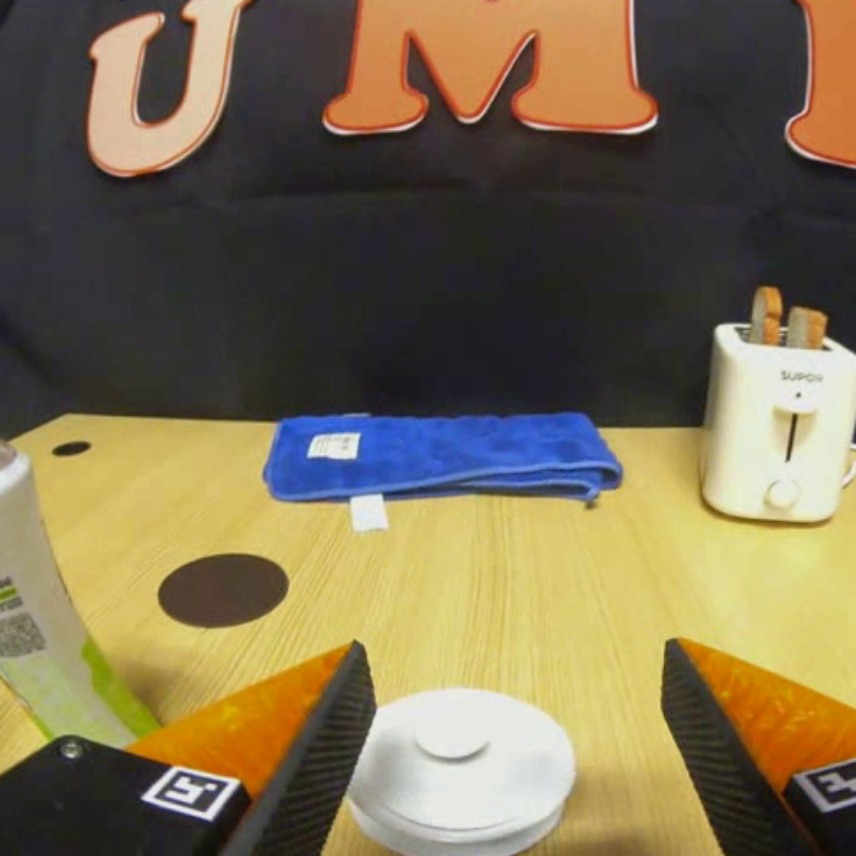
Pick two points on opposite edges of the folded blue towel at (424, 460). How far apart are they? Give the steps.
True size ≈ 34.3 cm
Opposite edges: (267, 462), (616, 459)
Size in the image = √((616 - 267)² + (462 - 459)²) = 349 px
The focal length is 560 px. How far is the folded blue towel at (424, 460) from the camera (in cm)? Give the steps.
Depth = focal length × true size / size in the image = 560 × 34.3 / 349 = 55.0 cm
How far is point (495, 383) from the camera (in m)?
0.668
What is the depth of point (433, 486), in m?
0.513
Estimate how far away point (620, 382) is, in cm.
67.1
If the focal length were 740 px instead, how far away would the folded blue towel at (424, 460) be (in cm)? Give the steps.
Depth = focal length × true size / size in the image = 740 × 34.3 / 349 = 72.7 cm
